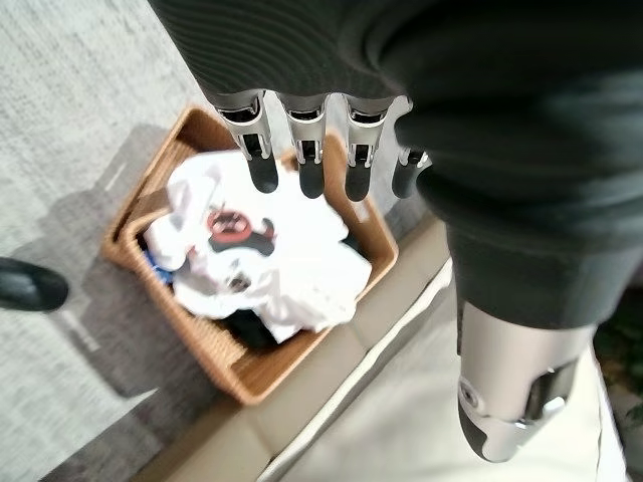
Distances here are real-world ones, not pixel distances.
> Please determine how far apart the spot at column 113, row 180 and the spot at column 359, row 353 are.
~51.0 cm
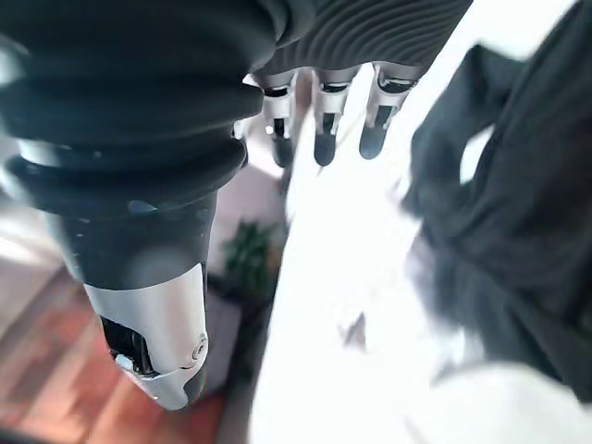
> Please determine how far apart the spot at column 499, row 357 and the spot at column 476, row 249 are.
~9.5 cm
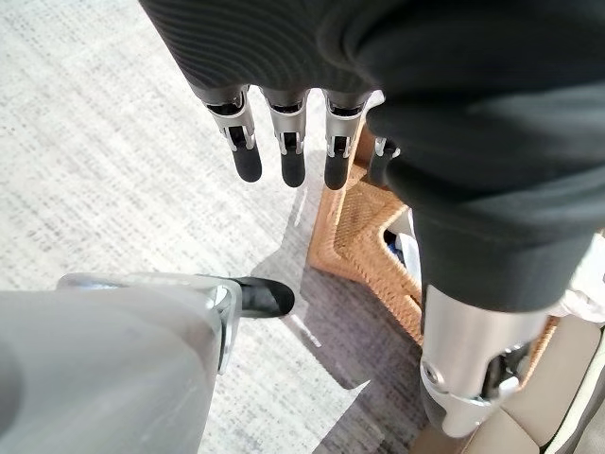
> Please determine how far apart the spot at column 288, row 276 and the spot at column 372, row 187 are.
~25.9 cm
